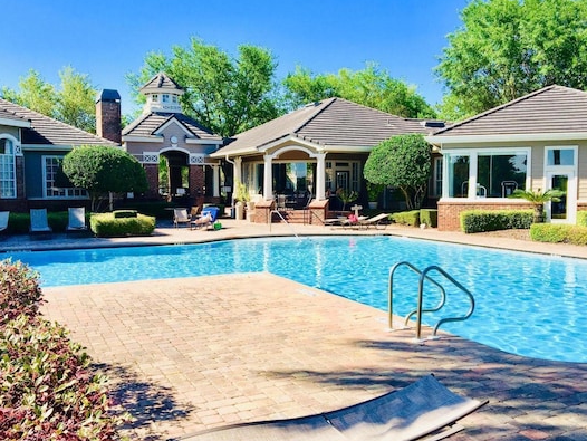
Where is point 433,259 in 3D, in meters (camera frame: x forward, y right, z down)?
(16.81, 4.24, 1.18)

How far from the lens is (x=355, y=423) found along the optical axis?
3.94m

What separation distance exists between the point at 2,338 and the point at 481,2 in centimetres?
4341

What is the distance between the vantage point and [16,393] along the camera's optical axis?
3.34m

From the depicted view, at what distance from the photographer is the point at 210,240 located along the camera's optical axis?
20.2 meters

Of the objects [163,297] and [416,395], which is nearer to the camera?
[416,395]

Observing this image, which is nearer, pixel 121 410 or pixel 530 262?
pixel 121 410

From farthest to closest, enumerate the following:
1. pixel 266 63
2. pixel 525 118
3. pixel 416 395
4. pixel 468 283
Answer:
pixel 266 63, pixel 525 118, pixel 468 283, pixel 416 395

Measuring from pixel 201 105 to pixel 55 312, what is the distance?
41.5 metres

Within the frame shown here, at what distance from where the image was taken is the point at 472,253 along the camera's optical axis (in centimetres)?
1777

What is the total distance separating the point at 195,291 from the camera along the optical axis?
10658 mm

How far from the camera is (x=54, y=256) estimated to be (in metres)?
17.7

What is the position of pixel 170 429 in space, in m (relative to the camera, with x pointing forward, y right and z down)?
(4.63, -1.02, 1.73)

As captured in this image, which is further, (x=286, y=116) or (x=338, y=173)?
(x=286, y=116)

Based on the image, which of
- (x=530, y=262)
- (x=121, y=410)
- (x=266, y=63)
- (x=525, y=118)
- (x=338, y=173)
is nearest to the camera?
(x=121, y=410)

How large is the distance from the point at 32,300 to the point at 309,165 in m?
24.5

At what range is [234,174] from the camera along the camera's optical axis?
33.1 metres

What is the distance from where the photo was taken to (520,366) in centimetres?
619

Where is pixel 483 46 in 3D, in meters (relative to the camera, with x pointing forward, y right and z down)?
(36.46, 12.45, -11.39)

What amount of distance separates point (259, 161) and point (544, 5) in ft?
73.8

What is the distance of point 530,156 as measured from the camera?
22690 millimetres

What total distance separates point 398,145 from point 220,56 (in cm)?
2669

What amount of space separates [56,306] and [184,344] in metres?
3.44
